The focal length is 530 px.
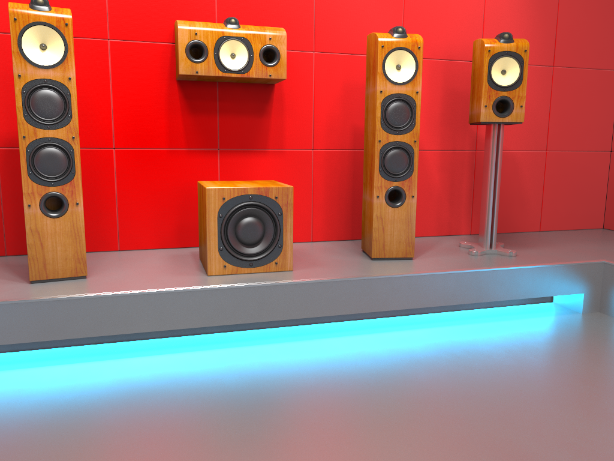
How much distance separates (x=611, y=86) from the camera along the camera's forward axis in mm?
3326

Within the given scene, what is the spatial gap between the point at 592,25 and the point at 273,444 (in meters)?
3.13

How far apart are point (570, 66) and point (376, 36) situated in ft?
5.11

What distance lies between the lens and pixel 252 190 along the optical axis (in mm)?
2153

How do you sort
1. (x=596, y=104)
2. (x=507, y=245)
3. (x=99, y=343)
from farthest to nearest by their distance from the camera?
(x=596, y=104)
(x=507, y=245)
(x=99, y=343)

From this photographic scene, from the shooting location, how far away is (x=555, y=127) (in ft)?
10.7

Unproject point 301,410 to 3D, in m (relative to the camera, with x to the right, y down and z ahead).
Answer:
(-0.02, 0.54, 1.59)

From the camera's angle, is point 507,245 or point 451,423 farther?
point 507,245

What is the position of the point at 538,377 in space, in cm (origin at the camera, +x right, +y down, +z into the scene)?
(80, 51, 183)

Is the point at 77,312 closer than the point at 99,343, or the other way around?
the point at 77,312

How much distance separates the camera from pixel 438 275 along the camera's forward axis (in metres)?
2.26

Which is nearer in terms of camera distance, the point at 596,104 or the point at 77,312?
the point at 77,312

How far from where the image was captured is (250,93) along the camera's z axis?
2.69 meters

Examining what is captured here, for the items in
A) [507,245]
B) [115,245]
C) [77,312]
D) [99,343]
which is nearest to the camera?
[77,312]

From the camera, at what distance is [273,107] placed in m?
2.74

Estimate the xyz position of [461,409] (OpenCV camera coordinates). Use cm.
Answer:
(47, 54, 160)

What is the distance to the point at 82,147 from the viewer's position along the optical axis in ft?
8.23

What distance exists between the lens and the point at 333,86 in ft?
9.22

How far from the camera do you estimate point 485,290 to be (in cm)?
234

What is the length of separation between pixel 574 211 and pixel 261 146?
2.07 metres

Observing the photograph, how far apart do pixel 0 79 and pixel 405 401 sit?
7.15 ft

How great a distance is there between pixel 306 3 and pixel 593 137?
201cm

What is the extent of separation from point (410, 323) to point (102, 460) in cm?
142
